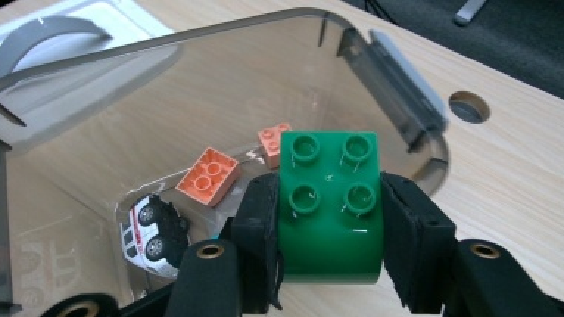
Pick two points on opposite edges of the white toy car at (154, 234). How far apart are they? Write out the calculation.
Actual size ≈ 5.5 cm
Opposite edges: (139, 266), (170, 204)
Size in the image = sqrt((170 - 139)^2 + (266 - 204)^2) = 69 px
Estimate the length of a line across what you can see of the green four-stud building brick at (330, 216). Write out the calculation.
Actual size ≈ 5.0 cm
Opposite edges: (330, 131), (330, 282)
Size in the image = 282 - 131 = 151 px
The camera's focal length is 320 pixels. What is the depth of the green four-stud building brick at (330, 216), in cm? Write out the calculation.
Depth = focal length * actual size / size in the image = 320 * 5.0 / 151 = 10.6 cm
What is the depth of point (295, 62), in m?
0.257
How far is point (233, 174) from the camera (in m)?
0.284
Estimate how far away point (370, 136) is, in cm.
10.9
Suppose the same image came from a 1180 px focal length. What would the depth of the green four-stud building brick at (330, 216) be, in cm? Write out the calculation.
Depth = focal length * actual size / size in the image = 1180 * 5.0 / 151 = 39.1 cm
